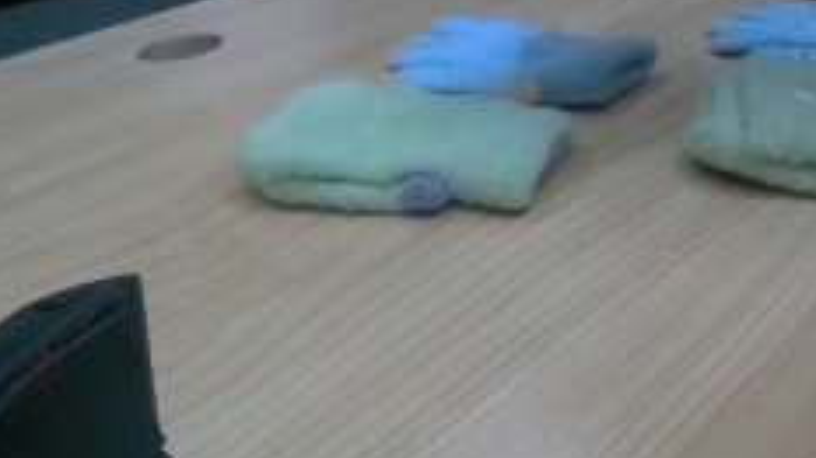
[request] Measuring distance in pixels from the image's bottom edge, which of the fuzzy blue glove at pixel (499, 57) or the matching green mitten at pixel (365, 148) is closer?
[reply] the matching green mitten
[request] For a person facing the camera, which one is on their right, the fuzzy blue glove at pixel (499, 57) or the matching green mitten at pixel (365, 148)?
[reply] the matching green mitten
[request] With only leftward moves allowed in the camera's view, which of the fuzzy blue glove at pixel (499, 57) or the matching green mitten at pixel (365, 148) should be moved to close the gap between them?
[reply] the fuzzy blue glove
